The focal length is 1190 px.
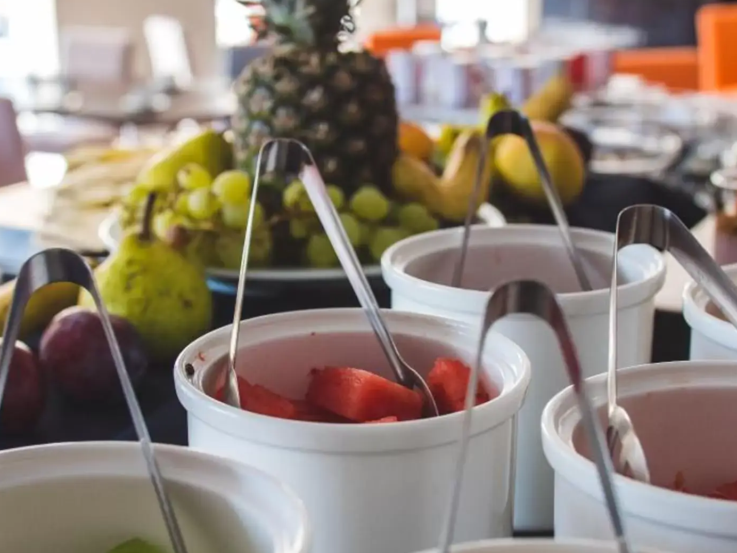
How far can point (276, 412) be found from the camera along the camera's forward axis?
1.84 feet

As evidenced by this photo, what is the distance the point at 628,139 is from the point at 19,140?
5.50 feet

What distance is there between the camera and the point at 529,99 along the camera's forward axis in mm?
1906

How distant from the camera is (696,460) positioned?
55cm

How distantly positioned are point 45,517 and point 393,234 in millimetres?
610

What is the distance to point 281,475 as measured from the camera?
47cm

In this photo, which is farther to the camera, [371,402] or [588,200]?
[588,200]

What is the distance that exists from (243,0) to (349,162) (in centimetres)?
24

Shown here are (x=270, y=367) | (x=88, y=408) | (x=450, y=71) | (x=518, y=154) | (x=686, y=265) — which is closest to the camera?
(x=686, y=265)

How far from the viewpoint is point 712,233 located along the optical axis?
1.36 meters

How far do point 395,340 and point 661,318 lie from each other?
1.60ft

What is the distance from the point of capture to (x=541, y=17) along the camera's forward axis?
8307 millimetres

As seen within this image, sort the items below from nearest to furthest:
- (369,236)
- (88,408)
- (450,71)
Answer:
1. (88,408)
2. (369,236)
3. (450,71)

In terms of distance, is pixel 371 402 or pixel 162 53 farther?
pixel 162 53

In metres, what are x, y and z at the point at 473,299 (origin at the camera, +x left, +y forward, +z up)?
(-0.06, 0.62, -0.01)

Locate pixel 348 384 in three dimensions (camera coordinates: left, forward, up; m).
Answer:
(0.01, 0.57, -0.05)

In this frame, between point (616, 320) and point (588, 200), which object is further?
point (588, 200)

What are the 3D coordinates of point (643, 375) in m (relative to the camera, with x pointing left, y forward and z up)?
(-0.13, 0.54, -0.05)

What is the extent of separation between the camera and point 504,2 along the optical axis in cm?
975

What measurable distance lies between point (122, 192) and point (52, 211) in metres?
0.08

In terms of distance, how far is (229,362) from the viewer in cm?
56

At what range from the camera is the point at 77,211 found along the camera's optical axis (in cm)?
127

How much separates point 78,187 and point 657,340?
646 millimetres
